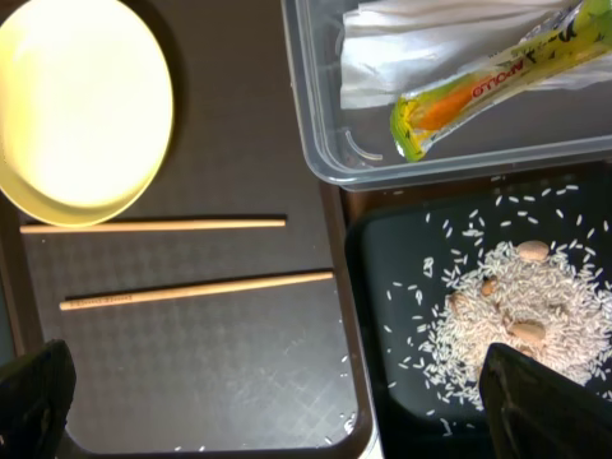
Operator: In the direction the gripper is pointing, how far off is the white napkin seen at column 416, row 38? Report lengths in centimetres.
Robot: That'd be 21cm.
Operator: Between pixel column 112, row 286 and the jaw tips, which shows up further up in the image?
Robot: In the image, pixel column 112, row 286 appears further up.
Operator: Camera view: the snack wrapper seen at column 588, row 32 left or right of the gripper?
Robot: The answer is right.
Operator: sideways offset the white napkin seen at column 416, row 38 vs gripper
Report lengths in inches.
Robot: 3in to the right.
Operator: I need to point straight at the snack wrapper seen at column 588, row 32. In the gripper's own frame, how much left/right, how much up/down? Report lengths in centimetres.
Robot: You'd move 17cm to the right and 8cm up.
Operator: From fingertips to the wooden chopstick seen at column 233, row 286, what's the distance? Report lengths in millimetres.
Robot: 230mm from the fingertips.
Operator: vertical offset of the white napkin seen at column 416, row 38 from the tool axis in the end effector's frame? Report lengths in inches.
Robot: Shift 3in up.
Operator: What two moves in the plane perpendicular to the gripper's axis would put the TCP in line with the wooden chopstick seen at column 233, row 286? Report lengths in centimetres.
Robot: Shift 3cm to the left and 10cm down.
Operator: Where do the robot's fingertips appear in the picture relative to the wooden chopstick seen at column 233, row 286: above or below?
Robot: The robot's fingertips appear below the wooden chopstick seen at column 233, row 286 in the picture.
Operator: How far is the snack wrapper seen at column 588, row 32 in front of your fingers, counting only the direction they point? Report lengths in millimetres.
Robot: 180mm from the fingertips.
